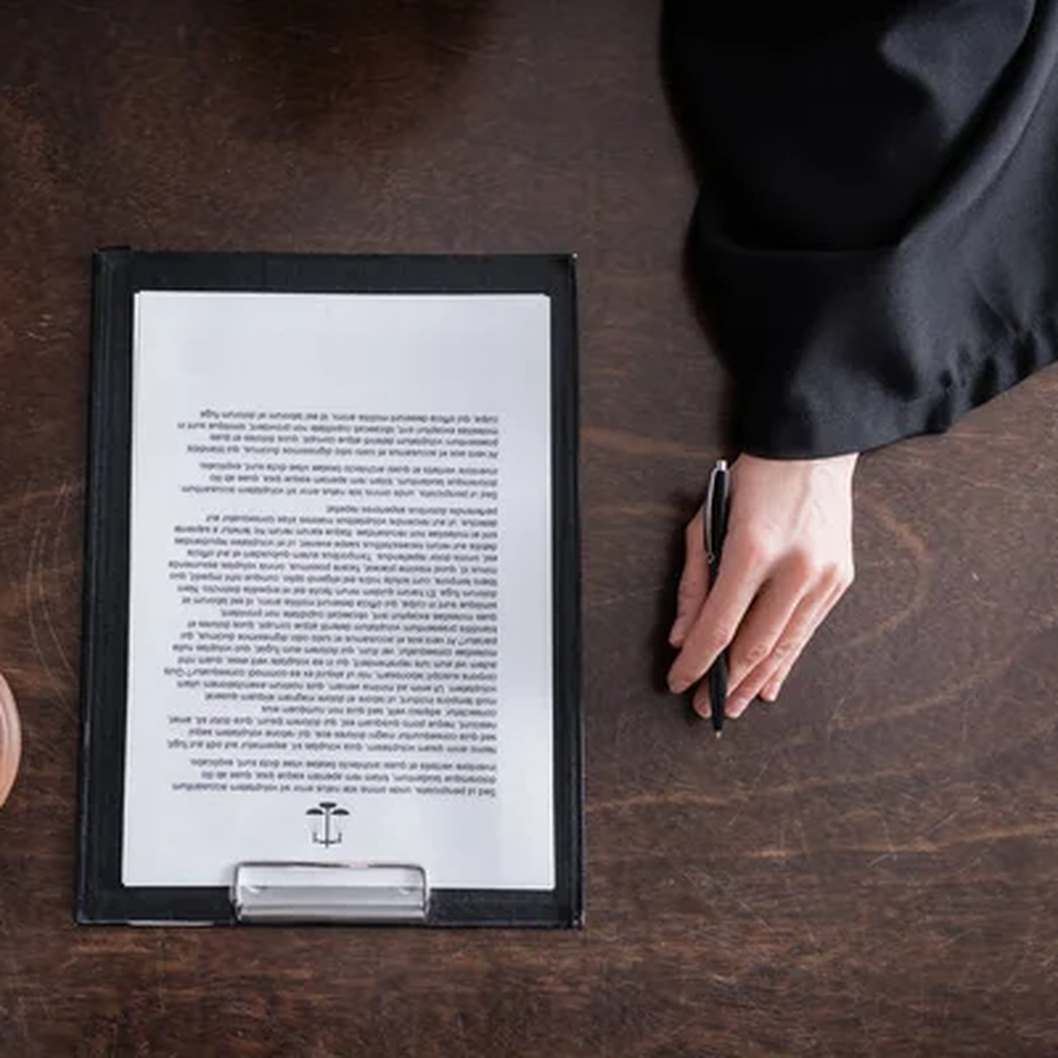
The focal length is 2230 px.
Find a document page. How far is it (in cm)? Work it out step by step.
Location: (339, 588)
Edges: (339, 297), (339, 858)
Size in the image = 858 - 297 = 561 px
Physical size: about 27.5 cm
Depth = focal length * physical size / size in the image = 2230 * 27.5 / 561 = 109.3 cm
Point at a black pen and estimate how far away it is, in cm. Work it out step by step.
Location: (715, 562)
Edges: (718, 461), (718, 736)
Size in the image = 736 - 461 = 275 px
Physical size: about 13.4 cm
Depth = focal length * physical size / size in the image = 2230 * 13.4 / 275 = 108.7 cm
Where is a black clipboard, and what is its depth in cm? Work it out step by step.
Location: (115, 593)
Edges: (305, 255), (310, 921)
Size in the image = sqrt((310 - 305)^2 + (921 - 255)^2) = 666 px
Physical size: about 32.7 cm
Depth = focal length * physical size / size in the image = 2230 * 32.7 / 666 = 109.5 cm
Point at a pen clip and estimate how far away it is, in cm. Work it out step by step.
Location: (715, 509)
Edges: (710, 559), (718, 461)
Size in the image = sqrt((718 - 710)^2 + (559 - 461)^2) = 98 px
Physical size: about 4.8 cm
Depth = focal length * physical size / size in the image = 2230 * 4.8 / 98 = 109.2 cm
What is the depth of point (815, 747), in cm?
109.3
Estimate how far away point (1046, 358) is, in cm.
110.2
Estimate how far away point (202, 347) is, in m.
1.108
